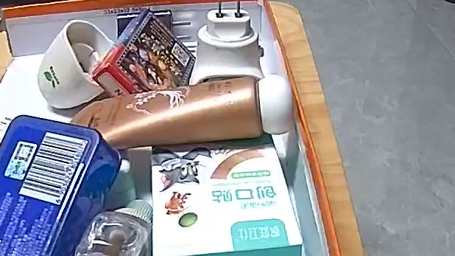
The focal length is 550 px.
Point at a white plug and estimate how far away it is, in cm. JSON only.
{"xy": [232, 40], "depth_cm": 36.0}
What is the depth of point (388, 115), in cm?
107.3
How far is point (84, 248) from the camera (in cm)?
26.7
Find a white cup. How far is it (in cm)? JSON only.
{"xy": [70, 66], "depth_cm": 36.7}
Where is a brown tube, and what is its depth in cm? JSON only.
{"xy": [188, 118], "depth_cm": 30.6}
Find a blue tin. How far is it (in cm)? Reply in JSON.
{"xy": [33, 206], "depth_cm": 26.8}
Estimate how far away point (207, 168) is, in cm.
30.7
